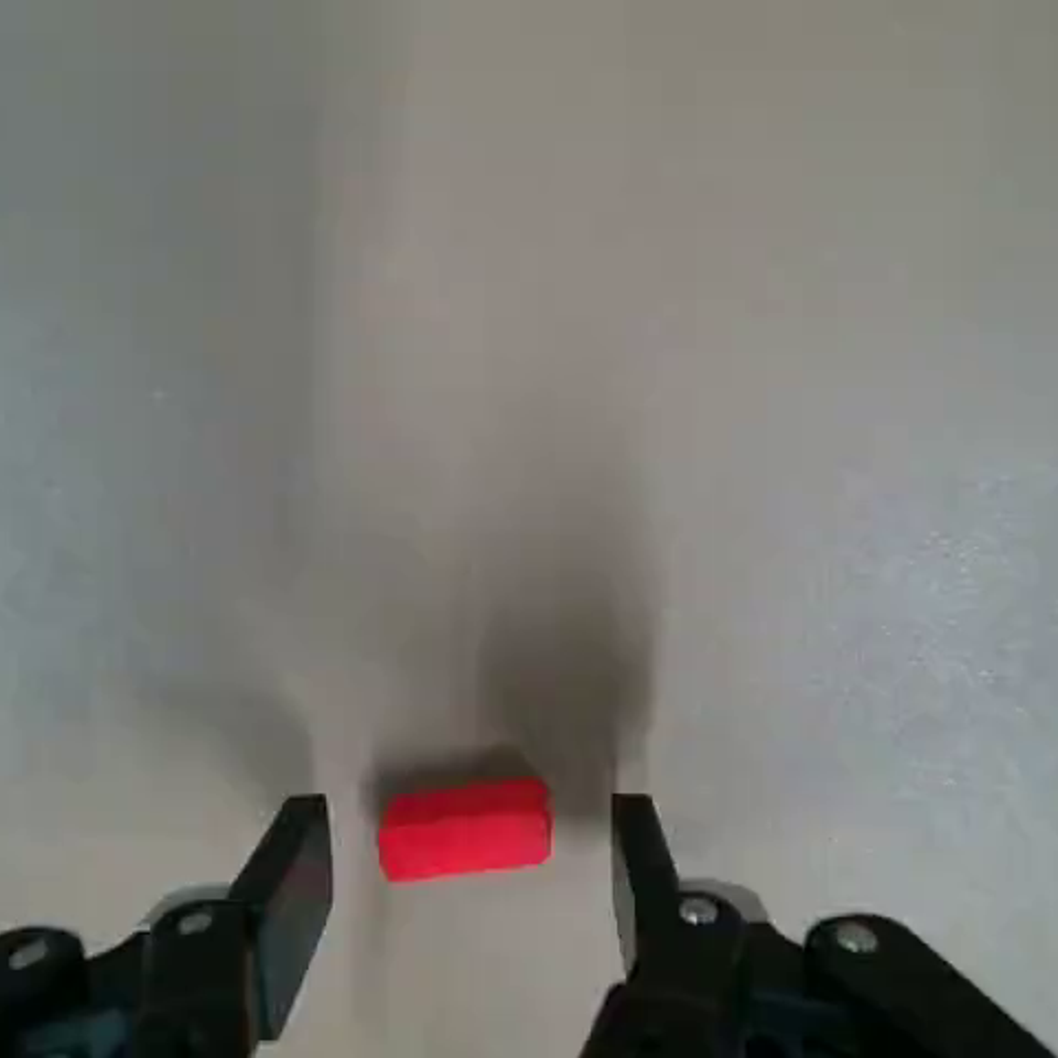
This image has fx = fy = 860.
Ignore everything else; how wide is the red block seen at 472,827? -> 15 millimetres.
